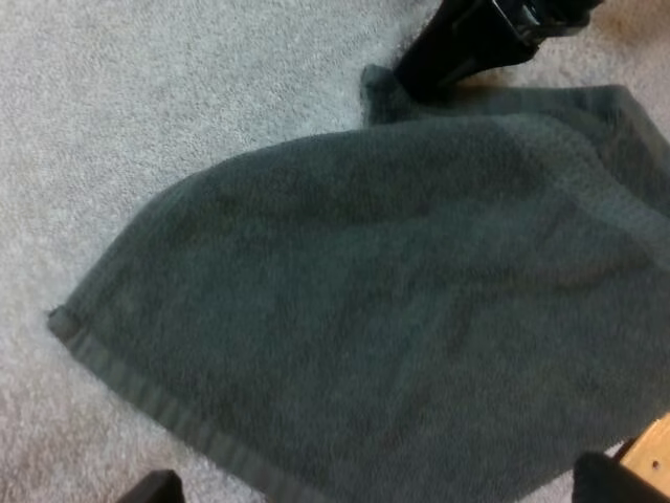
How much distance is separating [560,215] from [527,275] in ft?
0.134

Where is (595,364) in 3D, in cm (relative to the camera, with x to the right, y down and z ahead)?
(13.0, 5.3, 33.8)

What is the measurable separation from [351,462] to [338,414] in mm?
23

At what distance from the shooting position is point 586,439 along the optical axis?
1.074 feet

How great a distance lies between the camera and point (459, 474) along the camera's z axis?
316 mm

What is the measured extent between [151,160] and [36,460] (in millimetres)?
153

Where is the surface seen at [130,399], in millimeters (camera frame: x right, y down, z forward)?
(-101, 64, 298)

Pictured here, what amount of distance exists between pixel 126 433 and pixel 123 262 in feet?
0.264

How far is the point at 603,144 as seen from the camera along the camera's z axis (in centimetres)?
36.8

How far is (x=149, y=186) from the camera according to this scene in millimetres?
328

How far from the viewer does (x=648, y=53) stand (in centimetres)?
39.0

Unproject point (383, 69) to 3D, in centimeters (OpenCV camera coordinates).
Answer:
(2.1, -11.2, 37.0)

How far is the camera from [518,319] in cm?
33.8

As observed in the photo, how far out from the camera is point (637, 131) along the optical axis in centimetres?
37.1

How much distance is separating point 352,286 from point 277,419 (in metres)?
0.075

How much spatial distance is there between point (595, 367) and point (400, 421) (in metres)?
0.109

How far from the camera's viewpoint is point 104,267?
1.017ft

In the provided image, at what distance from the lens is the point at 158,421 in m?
0.298
